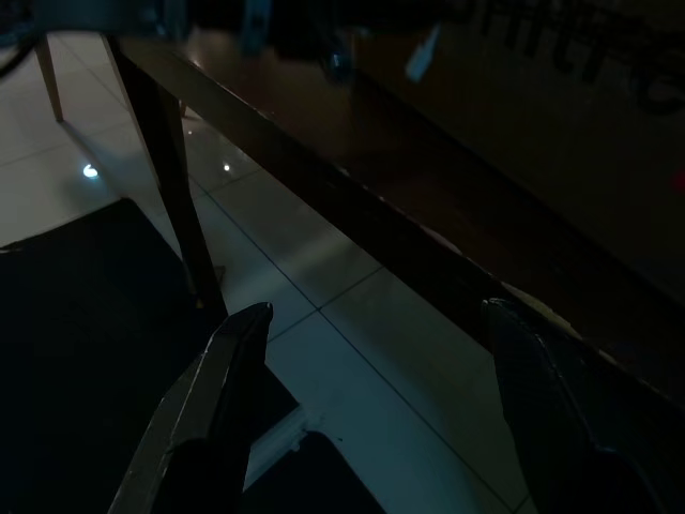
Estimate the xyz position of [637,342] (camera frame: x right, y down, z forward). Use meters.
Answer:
(0.125, 0.038, 0.182)

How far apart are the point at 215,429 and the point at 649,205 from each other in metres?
0.192

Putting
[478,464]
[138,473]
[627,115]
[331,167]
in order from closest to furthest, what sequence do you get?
[138,473], [627,115], [331,167], [478,464]

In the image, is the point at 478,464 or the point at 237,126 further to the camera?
the point at 478,464

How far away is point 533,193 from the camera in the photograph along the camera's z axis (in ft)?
0.769

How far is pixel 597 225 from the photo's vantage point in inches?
8.15

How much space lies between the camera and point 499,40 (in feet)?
0.691

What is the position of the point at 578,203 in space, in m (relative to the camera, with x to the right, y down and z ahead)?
(0.116, -0.023, 0.211)

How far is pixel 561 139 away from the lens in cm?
20.3

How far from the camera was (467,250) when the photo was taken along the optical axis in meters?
0.216

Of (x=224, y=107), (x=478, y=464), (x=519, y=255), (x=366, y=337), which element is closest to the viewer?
(x=519, y=255)

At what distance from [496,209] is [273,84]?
0.199 metres

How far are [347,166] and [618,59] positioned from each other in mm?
144

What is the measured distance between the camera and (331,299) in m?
1.084

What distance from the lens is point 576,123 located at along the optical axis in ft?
0.635

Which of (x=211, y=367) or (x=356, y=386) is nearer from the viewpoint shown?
(x=211, y=367)

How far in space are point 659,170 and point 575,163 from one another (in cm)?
3.7

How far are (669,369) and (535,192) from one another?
0.335ft

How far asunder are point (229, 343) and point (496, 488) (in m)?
0.901

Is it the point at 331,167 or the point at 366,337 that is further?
the point at 366,337

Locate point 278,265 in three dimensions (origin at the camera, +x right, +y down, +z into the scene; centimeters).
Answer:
(-16.5, 3.5, 115.2)

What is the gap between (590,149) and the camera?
19.3 centimetres

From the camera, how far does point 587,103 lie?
18.5cm
